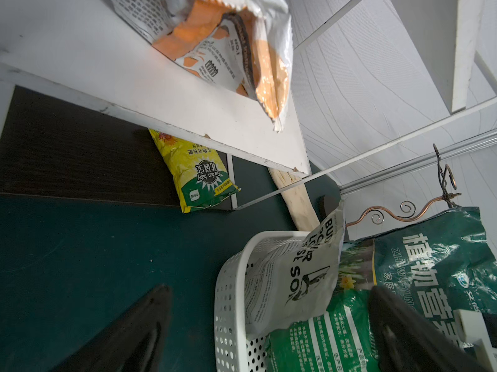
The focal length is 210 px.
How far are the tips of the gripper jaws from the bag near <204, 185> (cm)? approx. 23.5 cm
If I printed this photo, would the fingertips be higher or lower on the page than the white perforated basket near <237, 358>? higher
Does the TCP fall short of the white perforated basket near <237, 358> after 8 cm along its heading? no
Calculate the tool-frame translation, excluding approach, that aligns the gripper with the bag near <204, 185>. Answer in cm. left 9.7 cm / down 5.5 cm
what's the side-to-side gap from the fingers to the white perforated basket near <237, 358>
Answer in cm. left 3.5 cm
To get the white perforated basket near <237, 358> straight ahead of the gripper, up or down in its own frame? down
